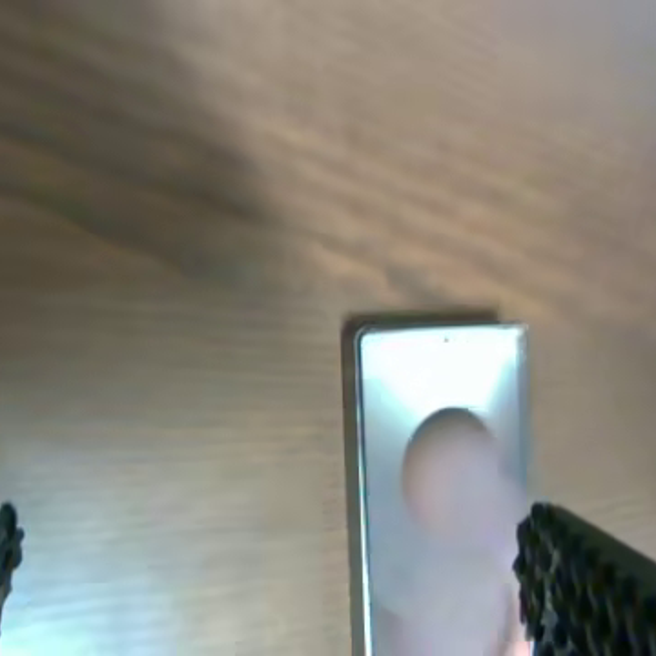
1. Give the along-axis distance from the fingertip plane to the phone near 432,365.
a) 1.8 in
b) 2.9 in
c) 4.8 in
c
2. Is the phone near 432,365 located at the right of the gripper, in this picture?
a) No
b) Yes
b
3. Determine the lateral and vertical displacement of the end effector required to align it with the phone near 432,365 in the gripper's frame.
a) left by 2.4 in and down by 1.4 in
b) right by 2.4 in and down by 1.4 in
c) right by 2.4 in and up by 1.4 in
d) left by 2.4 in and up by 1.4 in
b
